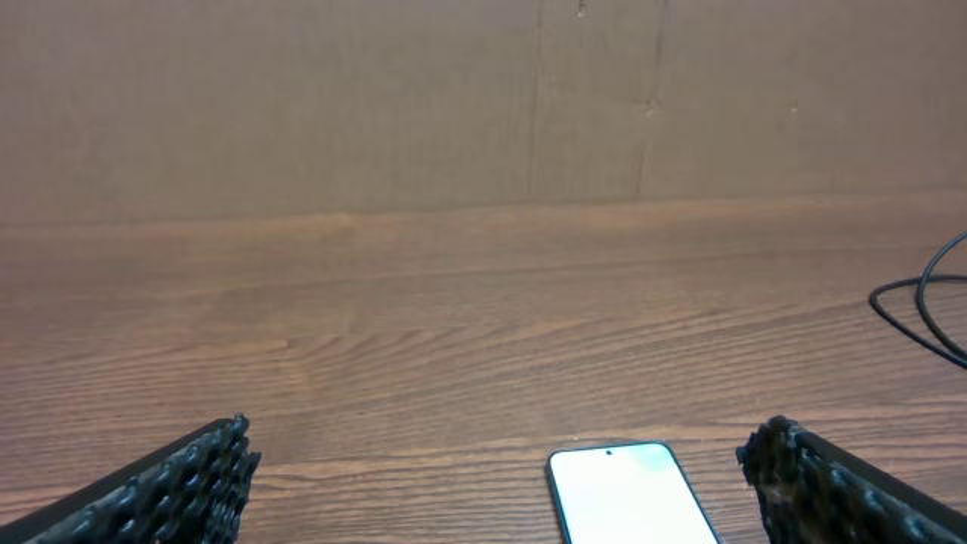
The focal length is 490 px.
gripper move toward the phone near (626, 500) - 3 inches to the right, 6 inches down, 5 inches forward.
